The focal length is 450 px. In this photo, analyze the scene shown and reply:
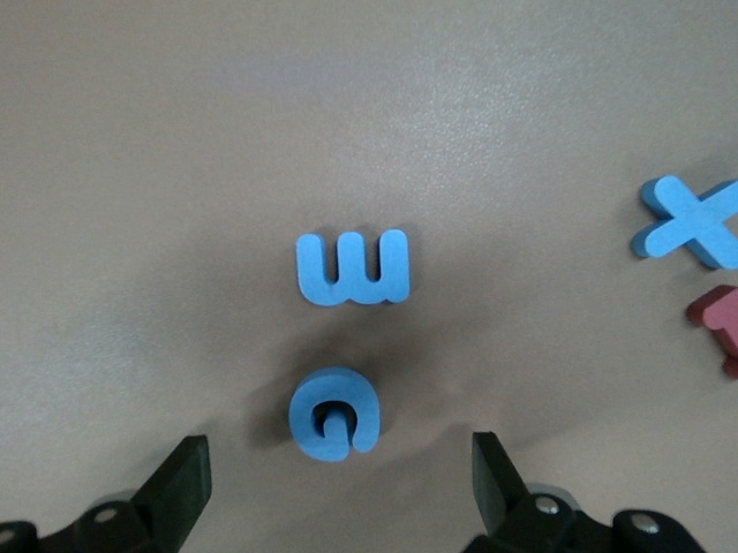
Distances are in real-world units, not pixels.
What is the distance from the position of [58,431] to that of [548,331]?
0.18 m

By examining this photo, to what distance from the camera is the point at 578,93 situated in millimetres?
142

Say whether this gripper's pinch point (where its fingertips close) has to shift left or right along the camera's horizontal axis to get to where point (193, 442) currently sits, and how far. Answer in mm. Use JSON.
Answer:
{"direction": "left", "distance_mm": 46}

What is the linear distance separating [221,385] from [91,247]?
0.07 m

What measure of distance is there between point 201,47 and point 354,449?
0.15m

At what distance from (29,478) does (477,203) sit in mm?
193

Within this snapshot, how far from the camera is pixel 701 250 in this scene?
14.1cm

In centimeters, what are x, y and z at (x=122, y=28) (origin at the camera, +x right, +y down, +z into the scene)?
(-8.1, -8.2, 14.4)

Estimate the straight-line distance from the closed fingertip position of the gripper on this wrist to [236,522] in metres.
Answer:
0.05

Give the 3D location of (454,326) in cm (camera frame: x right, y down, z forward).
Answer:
(2.9, 1.7, 15.3)

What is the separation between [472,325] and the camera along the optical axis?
0.15 metres

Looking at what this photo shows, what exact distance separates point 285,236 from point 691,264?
13.7 cm

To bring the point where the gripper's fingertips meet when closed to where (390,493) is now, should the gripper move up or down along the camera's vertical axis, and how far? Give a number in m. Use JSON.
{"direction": "down", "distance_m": 0.019}

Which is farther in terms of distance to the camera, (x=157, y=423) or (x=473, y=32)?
(x=157, y=423)

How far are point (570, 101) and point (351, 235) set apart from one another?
0.08 metres

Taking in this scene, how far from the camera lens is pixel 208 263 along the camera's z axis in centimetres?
15.3

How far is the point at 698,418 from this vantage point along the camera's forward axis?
0.15 metres

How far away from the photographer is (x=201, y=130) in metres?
0.15

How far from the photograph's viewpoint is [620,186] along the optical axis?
0.14 m

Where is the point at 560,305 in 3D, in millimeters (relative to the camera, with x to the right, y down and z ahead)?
(64, 9, 151)

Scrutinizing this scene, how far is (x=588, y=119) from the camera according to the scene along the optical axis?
0.14 m

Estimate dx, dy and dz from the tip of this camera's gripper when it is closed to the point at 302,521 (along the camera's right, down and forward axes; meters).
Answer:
(-0.015, 0.031, 0.001)

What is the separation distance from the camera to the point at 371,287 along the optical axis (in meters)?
0.15
